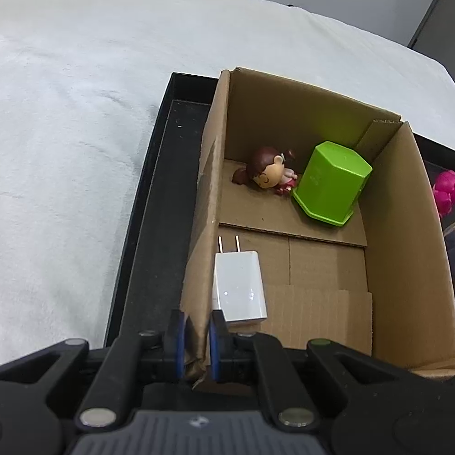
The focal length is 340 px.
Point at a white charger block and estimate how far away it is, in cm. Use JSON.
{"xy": [238, 296], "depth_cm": 20.4}
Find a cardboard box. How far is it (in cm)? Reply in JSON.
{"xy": [370, 283], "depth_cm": 24.0}
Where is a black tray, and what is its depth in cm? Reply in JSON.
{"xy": [160, 226], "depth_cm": 25.4}
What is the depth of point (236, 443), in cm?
5.2
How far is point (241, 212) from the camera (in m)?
0.255
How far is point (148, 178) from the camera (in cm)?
26.1
